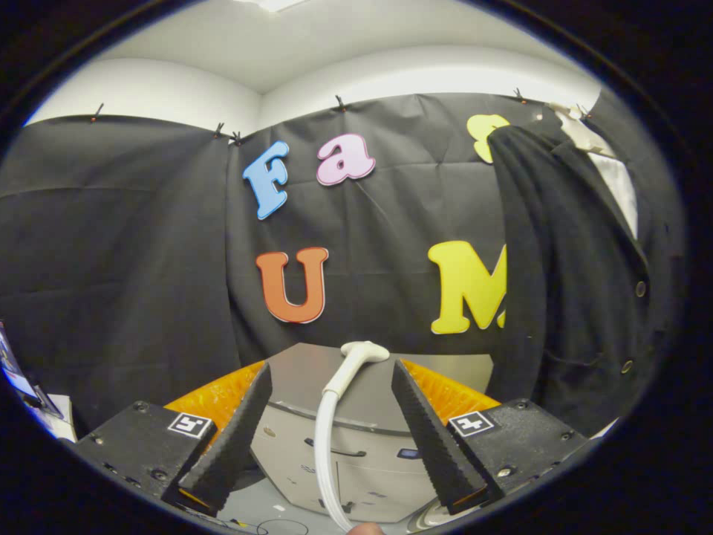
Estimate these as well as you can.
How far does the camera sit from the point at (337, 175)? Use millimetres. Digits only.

762

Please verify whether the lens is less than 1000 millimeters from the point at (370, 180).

Yes

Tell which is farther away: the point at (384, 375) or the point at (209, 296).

point at (209, 296)

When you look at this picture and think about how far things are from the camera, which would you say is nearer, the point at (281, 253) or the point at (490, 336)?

point at (490, 336)

